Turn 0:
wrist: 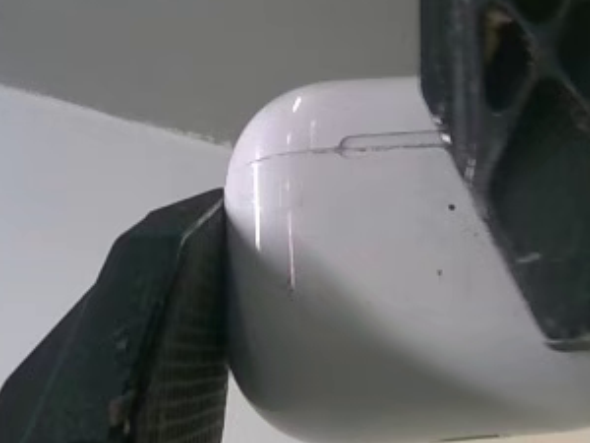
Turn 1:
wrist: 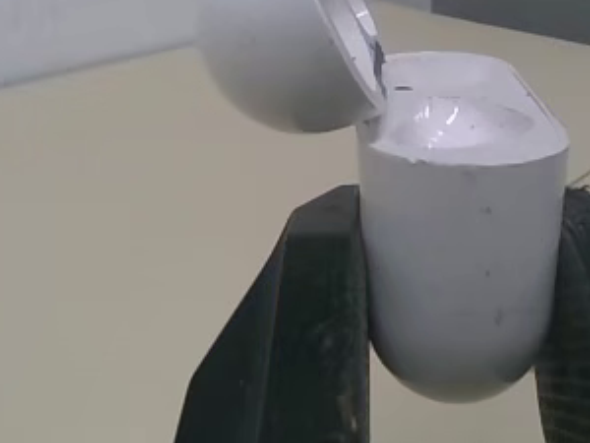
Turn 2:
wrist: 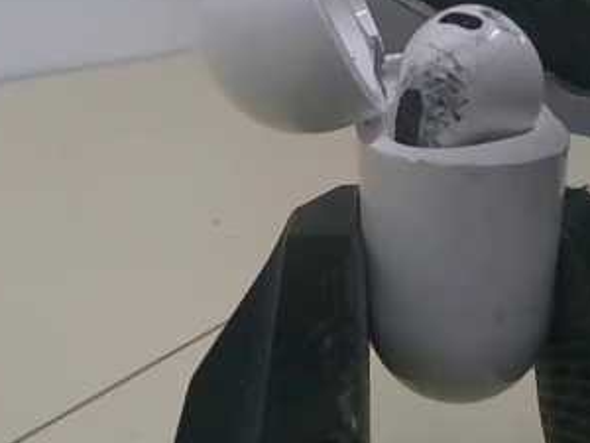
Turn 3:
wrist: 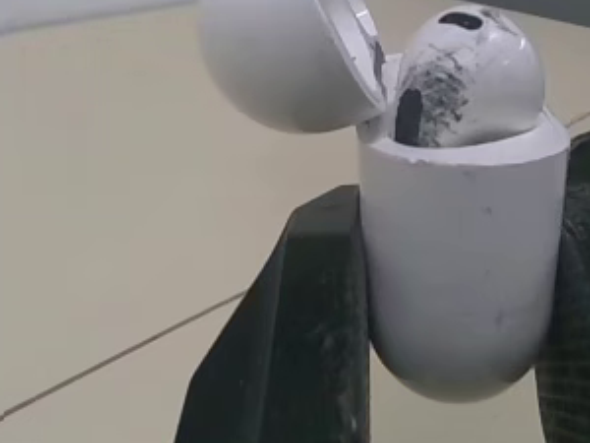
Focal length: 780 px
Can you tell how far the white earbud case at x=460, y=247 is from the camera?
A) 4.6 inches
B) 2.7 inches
B
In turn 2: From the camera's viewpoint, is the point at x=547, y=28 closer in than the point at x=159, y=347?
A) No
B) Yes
B
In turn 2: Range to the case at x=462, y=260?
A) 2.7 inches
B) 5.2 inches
A
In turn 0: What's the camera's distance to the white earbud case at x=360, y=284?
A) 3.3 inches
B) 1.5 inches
A
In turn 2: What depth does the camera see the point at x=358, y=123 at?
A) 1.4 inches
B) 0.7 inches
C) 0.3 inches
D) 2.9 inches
D
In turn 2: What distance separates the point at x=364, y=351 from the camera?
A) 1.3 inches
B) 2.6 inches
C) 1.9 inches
B
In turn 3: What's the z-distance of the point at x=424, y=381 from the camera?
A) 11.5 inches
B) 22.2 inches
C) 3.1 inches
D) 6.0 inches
C
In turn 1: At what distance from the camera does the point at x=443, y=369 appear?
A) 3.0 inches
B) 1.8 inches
A
